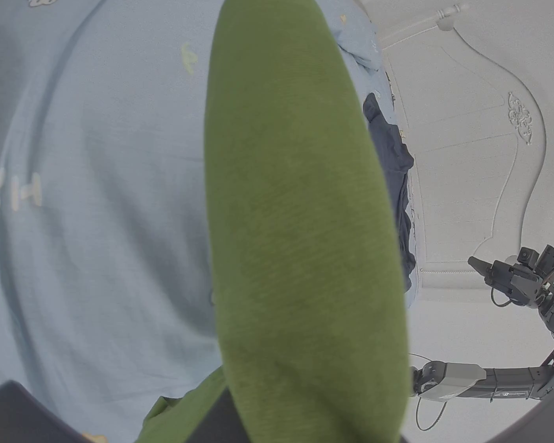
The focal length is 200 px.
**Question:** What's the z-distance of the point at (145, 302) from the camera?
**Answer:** About 16.1 centimetres from the camera.

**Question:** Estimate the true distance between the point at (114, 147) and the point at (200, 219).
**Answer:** About 10.8 centimetres.

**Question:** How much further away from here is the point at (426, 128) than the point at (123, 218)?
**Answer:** Just about 58.1 centimetres.

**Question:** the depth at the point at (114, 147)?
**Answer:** Roughly 15.3 centimetres from the viewpoint.

